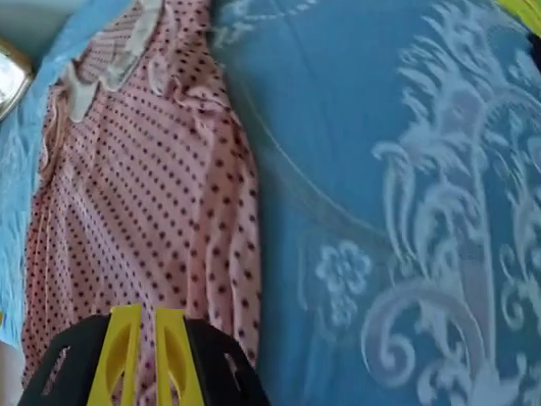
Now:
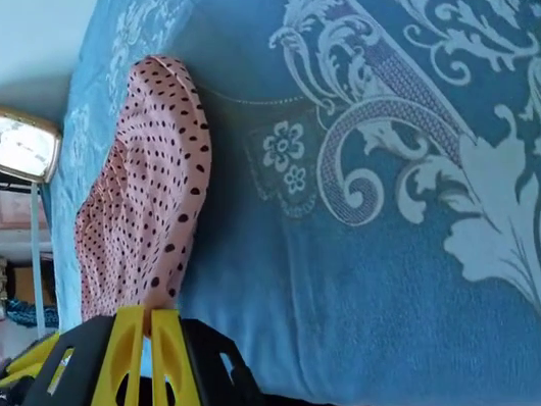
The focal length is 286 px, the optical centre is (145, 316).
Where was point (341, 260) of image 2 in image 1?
[354, 400]
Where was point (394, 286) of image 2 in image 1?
out of view
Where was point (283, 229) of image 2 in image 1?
[312, 346]
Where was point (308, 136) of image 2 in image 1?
[374, 278]
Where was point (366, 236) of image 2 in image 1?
[383, 393]
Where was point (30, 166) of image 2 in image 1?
out of view
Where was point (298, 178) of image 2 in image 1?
[347, 310]
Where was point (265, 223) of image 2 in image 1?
[295, 331]
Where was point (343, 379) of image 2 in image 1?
out of view
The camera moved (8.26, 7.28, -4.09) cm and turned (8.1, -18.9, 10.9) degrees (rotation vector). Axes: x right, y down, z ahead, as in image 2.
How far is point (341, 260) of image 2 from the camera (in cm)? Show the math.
Same point in image 1: (354, 400)
Lens distortion: too large to triangulate
Depth ≈ 13.5 cm
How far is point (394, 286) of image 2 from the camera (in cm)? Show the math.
Same point in image 1: out of view, so can't triangulate
Depth ≈ 10.7 cm
